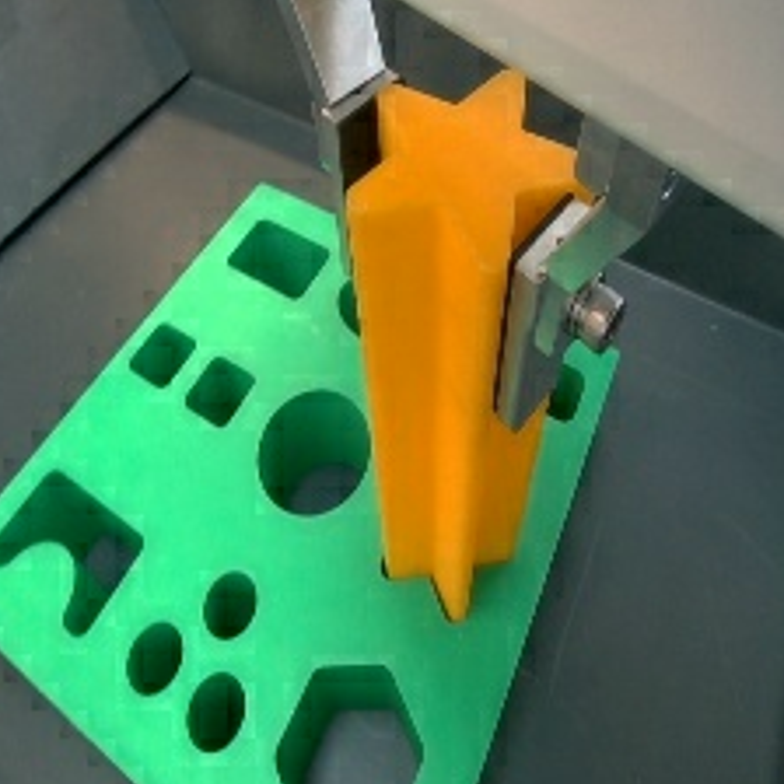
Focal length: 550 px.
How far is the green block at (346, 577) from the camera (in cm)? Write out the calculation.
Physical span ≈ 23.1 cm
Opposite edges: (53, 434), (515, 660)
Span in the image = sqrt((515 - 53)^2 + (660 - 434)^2) = 514 px
Distance = focal length * physical span / span in the image = 550 * 23.1 / 514 = 24.7 cm
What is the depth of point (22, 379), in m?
0.342
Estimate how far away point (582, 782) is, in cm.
24.0
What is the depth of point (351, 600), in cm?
22.7
